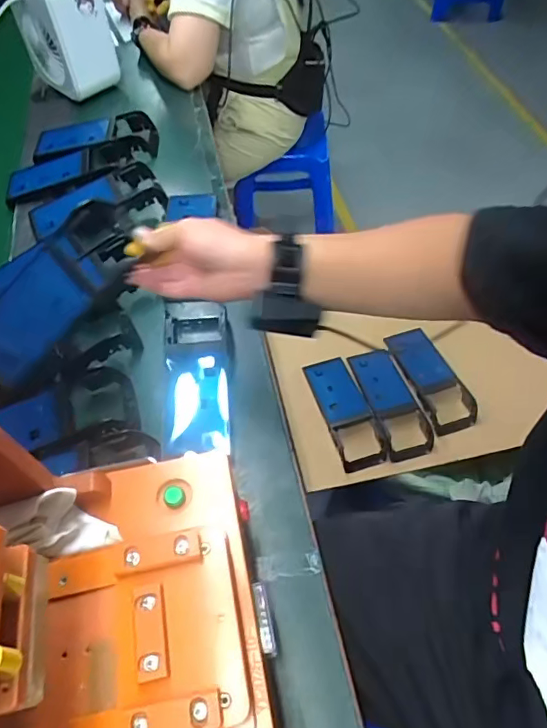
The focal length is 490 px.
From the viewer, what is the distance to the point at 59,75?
106.5 centimetres

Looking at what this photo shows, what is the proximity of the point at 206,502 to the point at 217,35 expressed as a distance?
3.653ft

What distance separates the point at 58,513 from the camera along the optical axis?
38.1cm

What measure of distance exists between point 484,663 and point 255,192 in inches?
68.05

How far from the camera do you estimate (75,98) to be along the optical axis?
3.556 feet

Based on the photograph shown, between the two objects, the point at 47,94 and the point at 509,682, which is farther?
the point at 47,94

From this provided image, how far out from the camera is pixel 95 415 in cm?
59.1

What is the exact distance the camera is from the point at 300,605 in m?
0.462

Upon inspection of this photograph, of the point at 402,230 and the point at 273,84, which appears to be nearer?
the point at 402,230

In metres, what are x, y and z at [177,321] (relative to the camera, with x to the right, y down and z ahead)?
(-0.129, -0.057, 0.659)

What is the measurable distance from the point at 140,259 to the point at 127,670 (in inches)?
13.71

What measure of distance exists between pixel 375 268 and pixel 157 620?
34.6 cm

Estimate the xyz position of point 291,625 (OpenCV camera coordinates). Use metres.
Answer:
(0.016, 0.239, 0.450)

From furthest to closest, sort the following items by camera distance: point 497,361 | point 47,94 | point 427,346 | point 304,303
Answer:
point 47,94, point 427,346, point 497,361, point 304,303

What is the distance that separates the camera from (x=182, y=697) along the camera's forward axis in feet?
0.978

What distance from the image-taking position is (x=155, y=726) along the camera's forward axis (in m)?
0.288

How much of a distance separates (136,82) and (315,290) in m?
0.962

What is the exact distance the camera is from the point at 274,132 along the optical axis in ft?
4.551

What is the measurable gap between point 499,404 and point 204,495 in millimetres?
630

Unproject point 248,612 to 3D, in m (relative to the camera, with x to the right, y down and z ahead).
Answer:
(-0.018, 0.180, 0.357)

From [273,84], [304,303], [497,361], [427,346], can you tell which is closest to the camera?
[304,303]

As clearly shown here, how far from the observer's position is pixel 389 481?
81.5 cm

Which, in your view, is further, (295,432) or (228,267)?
(295,432)
